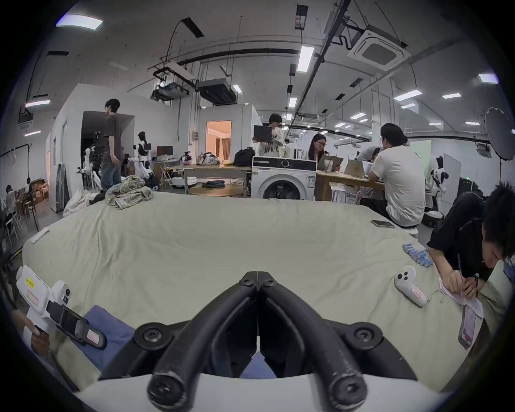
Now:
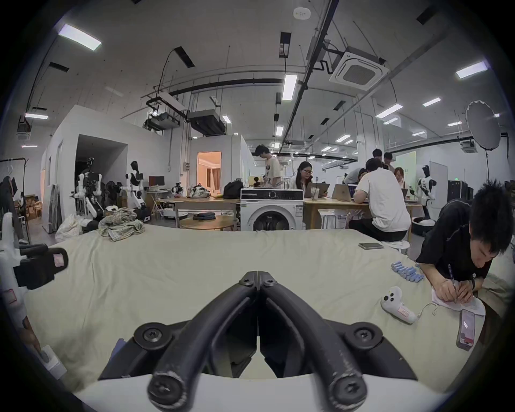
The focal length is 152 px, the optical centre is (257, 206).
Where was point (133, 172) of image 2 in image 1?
[141, 143]
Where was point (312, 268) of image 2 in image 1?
[326, 237]
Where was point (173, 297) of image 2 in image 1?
[182, 261]
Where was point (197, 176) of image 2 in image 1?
[206, 146]
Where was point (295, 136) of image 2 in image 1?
[309, 109]
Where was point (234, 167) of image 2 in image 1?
[244, 137]
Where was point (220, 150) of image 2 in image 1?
[230, 119]
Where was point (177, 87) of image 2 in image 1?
[186, 56]
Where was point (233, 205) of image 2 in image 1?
[243, 173]
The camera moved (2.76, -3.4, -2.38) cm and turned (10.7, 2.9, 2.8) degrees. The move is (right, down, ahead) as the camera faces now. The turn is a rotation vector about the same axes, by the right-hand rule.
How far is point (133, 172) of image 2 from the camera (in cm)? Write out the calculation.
In image 1: (141, 143)
Lens distortion: too large to triangulate
Depth ≈ 286.7 cm
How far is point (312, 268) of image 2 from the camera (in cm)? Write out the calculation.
In image 1: (326, 237)
Lens distortion: too large to triangulate
Depth ≈ 51.8 cm
